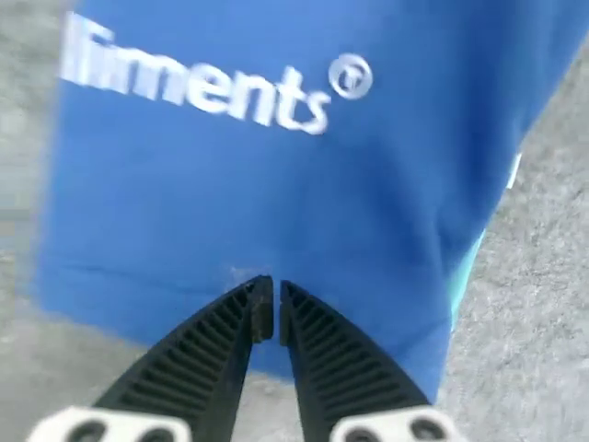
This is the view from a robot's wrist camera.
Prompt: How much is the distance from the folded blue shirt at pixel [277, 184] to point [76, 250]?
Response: approximately 0.088 m

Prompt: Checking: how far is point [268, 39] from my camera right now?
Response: approximately 0.157 m

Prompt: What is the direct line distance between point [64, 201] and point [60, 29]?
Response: approximately 0.064 m

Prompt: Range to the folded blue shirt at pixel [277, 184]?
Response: approximately 0.160 m

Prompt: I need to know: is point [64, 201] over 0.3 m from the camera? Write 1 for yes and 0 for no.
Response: 0

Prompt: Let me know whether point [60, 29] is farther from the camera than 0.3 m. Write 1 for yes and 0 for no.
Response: 0

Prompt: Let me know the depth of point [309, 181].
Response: approximately 0.161 m

